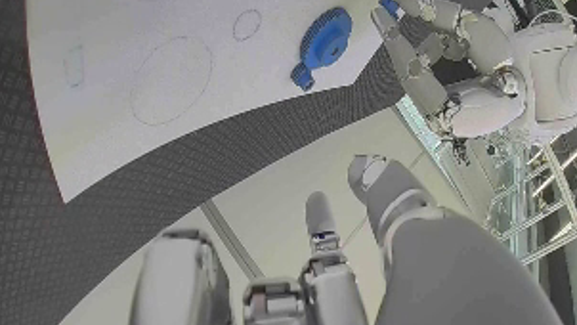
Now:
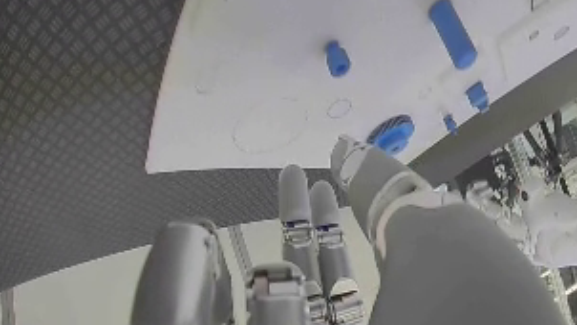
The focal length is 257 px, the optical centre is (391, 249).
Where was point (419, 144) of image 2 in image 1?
[364, 39]
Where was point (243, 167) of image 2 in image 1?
[165, 143]
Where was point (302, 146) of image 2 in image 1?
[219, 89]
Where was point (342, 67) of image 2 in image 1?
out of view
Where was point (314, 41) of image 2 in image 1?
out of view
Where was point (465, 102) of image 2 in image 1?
out of view
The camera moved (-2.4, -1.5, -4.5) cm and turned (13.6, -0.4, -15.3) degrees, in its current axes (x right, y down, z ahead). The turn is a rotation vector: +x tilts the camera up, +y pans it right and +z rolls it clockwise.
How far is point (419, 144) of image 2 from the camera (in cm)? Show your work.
In image 1: (364, 39)
Lens distortion: too large to triangulate
Depth by eye ≈ 39.9 cm
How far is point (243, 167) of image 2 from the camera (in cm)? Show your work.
In image 1: (165, 143)
Lens distortion: too large to triangulate
Depth by eye ≈ 22.7 cm
